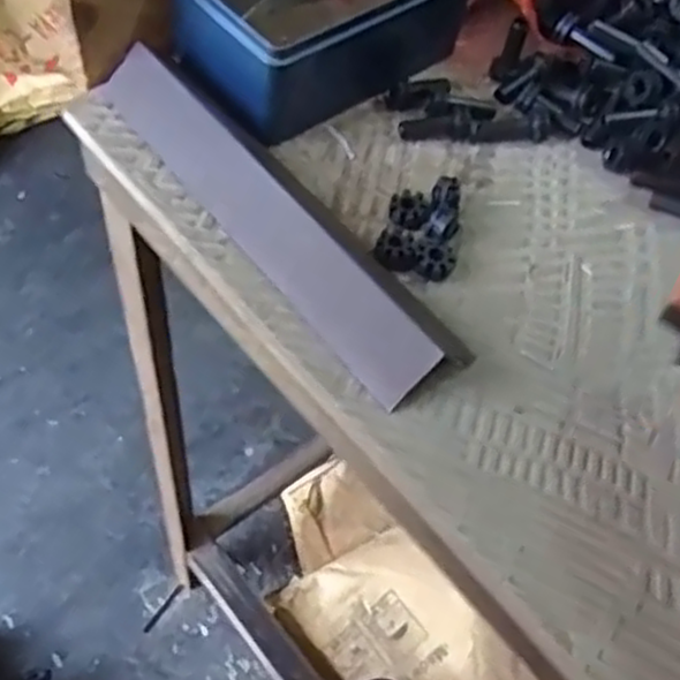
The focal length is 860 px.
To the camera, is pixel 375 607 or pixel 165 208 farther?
pixel 375 607

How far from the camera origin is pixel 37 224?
1.50 m

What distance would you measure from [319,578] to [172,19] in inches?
29.41

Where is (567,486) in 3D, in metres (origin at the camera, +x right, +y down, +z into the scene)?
(0.094, 0.060, 0.362)

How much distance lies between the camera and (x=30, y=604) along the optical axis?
3.628ft

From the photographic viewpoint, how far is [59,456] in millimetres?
1219

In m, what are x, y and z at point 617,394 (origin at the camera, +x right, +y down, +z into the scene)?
(0.123, 0.024, 0.391)

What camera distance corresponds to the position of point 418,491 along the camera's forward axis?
35.3cm

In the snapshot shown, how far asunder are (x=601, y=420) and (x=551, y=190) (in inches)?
5.47

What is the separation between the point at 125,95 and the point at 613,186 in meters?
0.27

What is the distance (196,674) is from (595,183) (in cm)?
85.2

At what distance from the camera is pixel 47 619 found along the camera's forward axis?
1095mm

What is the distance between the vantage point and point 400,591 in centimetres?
102.8

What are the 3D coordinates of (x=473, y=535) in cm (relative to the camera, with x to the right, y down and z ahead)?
(5.2, 7.6, 34.2)

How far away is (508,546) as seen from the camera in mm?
341

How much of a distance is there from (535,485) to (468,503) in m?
0.03

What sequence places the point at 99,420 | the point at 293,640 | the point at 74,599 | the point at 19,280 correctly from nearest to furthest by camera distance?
the point at 293,640, the point at 74,599, the point at 99,420, the point at 19,280

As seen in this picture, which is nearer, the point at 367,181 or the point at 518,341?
the point at 518,341

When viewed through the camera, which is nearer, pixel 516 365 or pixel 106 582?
pixel 516 365

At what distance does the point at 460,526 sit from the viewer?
0.34m

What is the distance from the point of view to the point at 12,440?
48.90 inches

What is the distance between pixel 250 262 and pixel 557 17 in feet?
0.79

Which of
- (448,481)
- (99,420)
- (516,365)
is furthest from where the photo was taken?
(99,420)
